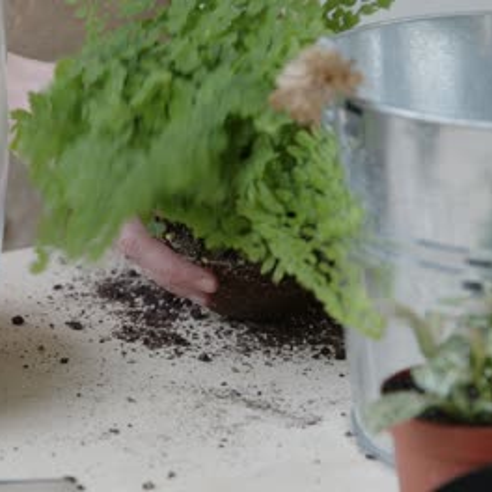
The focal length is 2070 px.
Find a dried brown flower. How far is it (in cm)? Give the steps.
Location: (314, 82)
Edges: (276, 109), (347, 60)
Apparent size = √((347 − 276)² + (109 − 60)²) = 86 px
True size ≈ 5.5 cm
Distance = focal length × true size ÷ apparent size = 2070 × 5.5 ÷ 86 = 132.4 cm
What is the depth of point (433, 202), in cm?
136.7
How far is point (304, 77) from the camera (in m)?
1.33
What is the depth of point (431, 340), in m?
1.37
